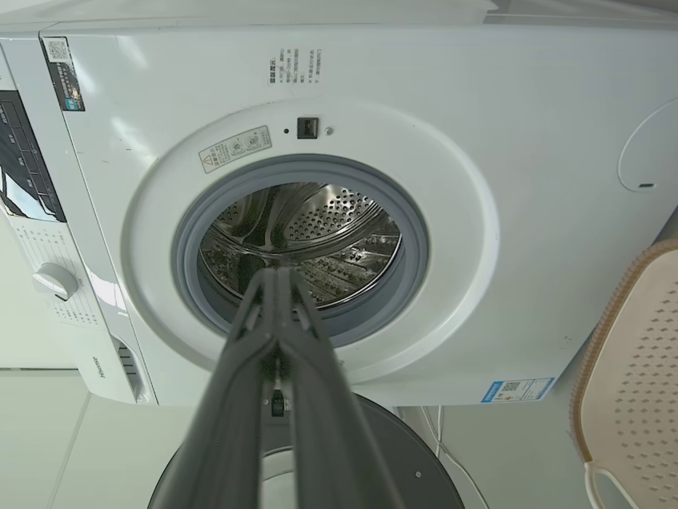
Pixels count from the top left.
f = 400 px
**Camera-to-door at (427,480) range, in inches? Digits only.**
23.6

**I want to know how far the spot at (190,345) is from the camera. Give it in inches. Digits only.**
23.7

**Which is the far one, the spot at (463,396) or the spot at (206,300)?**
spot at (463,396)

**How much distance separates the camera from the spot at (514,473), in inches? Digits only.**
37.1

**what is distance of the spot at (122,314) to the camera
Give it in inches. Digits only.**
20.8

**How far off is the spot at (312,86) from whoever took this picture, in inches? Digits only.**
14.6

